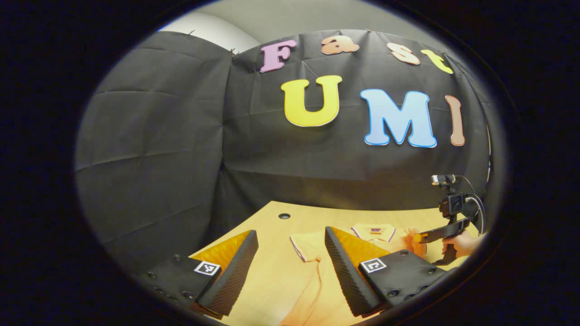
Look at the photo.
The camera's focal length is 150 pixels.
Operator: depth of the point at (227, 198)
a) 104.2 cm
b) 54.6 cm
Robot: a
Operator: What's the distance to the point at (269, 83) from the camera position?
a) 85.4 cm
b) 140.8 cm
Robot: a
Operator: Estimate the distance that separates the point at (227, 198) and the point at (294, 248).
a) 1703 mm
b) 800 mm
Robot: b
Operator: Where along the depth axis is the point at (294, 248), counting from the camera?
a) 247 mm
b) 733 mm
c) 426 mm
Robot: c
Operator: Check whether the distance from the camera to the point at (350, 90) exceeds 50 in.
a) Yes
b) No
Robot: b
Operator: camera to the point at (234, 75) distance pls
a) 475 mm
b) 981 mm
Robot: b
